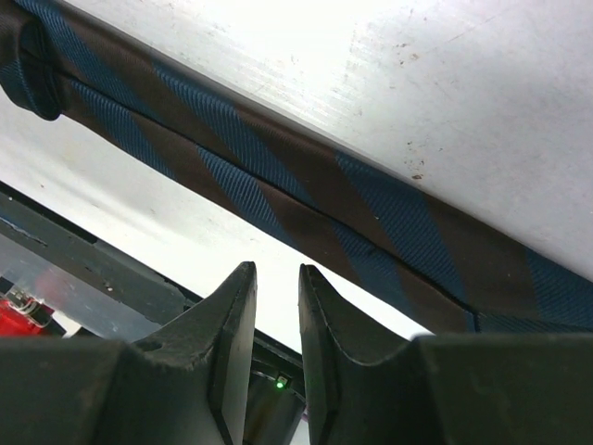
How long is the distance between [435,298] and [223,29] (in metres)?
0.113

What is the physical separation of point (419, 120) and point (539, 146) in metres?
0.028

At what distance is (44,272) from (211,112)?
495mm

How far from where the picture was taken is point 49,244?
0.374 meters

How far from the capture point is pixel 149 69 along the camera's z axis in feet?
0.399

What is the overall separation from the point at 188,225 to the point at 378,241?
0.111 metres

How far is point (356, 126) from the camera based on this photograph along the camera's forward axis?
113mm

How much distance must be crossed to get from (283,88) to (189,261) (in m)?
0.164

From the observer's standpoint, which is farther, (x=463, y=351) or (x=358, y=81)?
(x=358, y=81)

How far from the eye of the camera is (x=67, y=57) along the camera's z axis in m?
0.136

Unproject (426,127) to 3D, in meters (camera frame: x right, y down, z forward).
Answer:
(0.033, -0.024, 0.104)

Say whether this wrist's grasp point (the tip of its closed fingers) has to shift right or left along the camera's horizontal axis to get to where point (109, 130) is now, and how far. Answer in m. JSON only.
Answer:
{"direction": "left", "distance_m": 0.067}

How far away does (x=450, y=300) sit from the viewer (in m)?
0.144

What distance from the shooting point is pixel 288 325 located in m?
0.264

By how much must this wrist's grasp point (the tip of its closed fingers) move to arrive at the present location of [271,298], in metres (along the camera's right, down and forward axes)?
(-0.008, 0.027, 0.091)

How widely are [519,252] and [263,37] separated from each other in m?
0.093

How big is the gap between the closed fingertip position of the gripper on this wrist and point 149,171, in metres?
0.082

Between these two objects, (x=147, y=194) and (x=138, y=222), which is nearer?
(x=147, y=194)

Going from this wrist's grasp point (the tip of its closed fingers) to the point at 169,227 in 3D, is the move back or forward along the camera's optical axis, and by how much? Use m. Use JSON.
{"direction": "forward", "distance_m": 0.075}

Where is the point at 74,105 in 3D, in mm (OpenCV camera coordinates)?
(-87, -46, 154)

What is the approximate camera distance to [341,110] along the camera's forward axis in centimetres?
11.1

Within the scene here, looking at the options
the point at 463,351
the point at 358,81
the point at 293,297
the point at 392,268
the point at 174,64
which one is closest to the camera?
the point at 463,351

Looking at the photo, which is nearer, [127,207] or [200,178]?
[200,178]

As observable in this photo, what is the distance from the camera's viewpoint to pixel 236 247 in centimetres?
20.6

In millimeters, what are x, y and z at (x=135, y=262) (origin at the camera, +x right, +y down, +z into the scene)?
(-128, 32, 315)

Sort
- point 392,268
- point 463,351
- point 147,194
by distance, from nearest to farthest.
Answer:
point 463,351, point 392,268, point 147,194

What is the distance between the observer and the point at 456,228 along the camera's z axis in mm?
120
